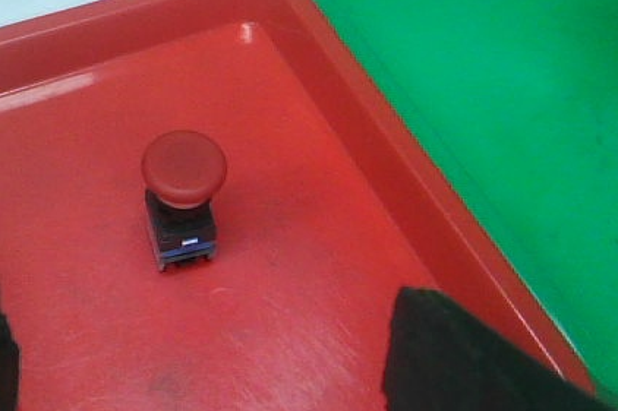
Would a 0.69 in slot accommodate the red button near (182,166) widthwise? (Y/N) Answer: N
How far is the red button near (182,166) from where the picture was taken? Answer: 315 mm
